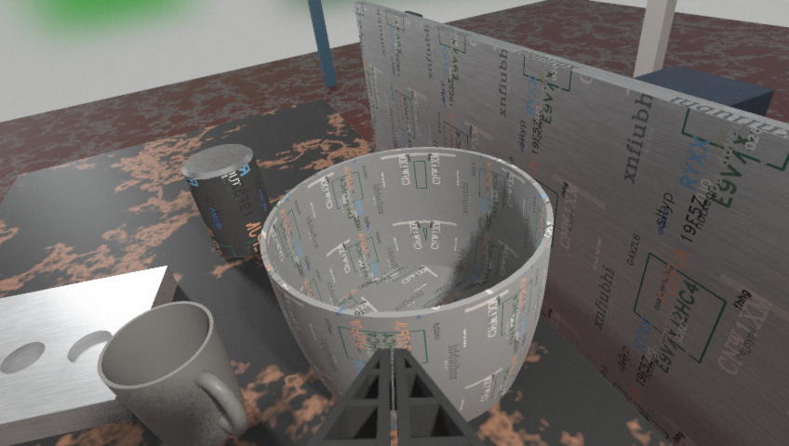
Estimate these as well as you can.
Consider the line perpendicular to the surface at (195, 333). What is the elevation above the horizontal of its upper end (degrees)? 4°
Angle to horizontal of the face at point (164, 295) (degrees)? 90°
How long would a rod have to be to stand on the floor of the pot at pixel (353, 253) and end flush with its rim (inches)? 5 in
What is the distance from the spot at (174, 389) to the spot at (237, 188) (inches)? 9 in
